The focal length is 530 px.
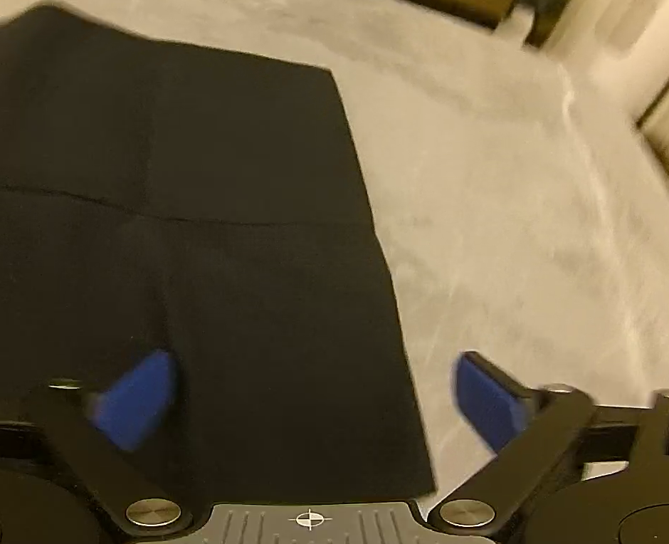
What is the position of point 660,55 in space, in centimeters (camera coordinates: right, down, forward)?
(101.0, -64.6, 131.2)

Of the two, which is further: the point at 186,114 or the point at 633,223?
the point at 633,223

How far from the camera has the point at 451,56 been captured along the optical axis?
0.385 metres

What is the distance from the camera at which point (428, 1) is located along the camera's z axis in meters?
1.227

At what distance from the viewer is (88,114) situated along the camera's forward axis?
9.14 inches

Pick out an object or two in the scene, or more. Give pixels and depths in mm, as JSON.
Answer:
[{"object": "pale grey fabric-covered table", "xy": [554, 231], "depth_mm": 280}]

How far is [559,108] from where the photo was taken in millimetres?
389

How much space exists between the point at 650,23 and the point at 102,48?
153.8 cm

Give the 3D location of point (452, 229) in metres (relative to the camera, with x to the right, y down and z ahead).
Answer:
(0.058, -0.020, 0.255)

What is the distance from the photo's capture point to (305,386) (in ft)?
0.588

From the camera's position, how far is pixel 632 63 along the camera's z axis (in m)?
1.337

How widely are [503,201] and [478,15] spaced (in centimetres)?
120.4

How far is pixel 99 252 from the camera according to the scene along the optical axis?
189mm

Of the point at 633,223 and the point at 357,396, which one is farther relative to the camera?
the point at 633,223

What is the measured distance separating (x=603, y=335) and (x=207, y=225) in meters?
0.193

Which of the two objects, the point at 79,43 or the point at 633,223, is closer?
the point at 79,43

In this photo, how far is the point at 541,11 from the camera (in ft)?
4.857

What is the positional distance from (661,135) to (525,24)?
0.626 m
